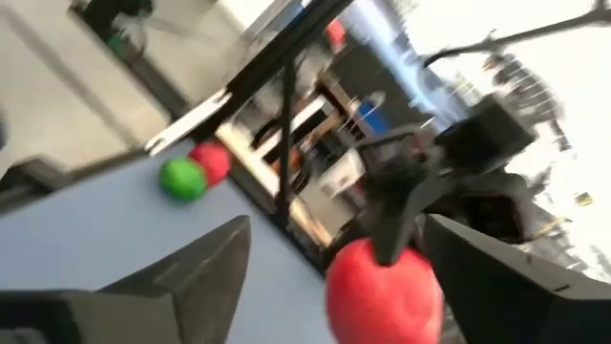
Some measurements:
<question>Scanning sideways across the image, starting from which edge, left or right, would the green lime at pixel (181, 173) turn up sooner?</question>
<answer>left</answer>
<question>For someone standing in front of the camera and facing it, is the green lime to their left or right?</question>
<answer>right</answer>
